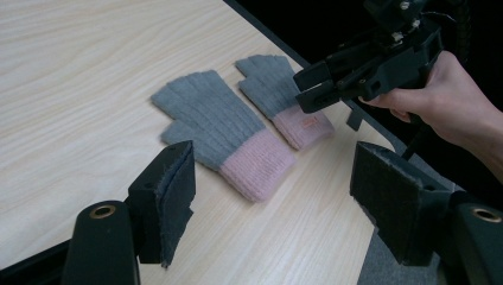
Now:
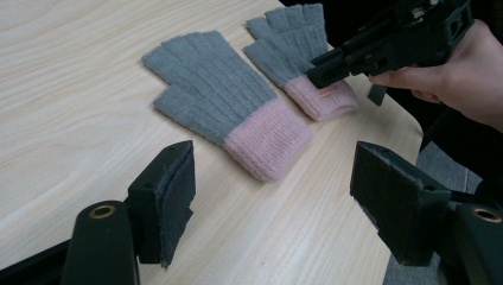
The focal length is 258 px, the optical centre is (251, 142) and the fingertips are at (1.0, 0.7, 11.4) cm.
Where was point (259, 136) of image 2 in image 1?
[249, 163]
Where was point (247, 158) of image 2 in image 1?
[239, 182]
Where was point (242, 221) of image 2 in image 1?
[235, 235]
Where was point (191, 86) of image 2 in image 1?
[192, 120]
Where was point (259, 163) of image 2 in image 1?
[249, 186]
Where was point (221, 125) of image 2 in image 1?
[217, 154]
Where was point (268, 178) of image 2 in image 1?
[257, 199]
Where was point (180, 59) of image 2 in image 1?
[183, 97]
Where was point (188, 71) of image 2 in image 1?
[189, 107]
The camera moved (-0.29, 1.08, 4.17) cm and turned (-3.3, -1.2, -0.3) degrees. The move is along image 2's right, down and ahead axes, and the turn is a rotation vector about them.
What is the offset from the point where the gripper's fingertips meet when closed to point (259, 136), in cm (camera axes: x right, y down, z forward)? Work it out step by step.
Same point in image 1: (249, 163)
Lens distortion: small
Without the rotation = (249, 163) rotated by (3.3, 1.2, 0.3) degrees = (254, 148)
Parallax in y = 148 − 136 = 12 px
Pixels from centre = 148 − 142 = 6 px
Depth = (focal length × move down − pixels from centre × move ahead) ÷ parallax = (258 × 1.08 − 6 × 4.17) ÷ 12 = (278.64 − 25.02) ÷ 12 = 253.62 ÷ 12 = 21.1 cm
Right of the camera = (x − centre x) × depth ÷ focal length = (259 − 251) × 21.1 ÷ 258 = 0.7 cm
Down from the camera = (y − centre y) × depth ÷ focal length = (136 − 142) × 21.1 ÷ 258 = -0.5 cm
From the fingertips = (right, down, depth) − fingertips = (0.7, -0.5, 21.1) − (1.0, 0.7, 11.4) = (-0.3, -1.2, 9.7) cm
Between the fingers? no
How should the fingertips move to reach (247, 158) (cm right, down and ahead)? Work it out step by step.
Same point in image 1: (239, 182)
Lens distortion: small
Without the rotation = (239, 182) rotated by (3.3, 1.2, 0.3) degrees = (244, 167)
Parallax in y = 167 − 158 = 9 px, too small to triangulate
Depth ≈ 20.0 cm
Right of the camera = (x − centre x) × depth ÷ focal length = (247 − 251) × 20.0 ÷ 258 = -0.3 cm
Down from the camera = (y − centre y) × depth ÷ focal length = (158 − 142) × 20.0 ÷ 258 = 1.2 cm
From the fingertips = (right, down, depth) − fingertips = (-0.3, 1.2, 20.0) − (1.0, 0.7, 11.4) = (-1.3, 0.5, 8.6) cm
Between the fingers? no
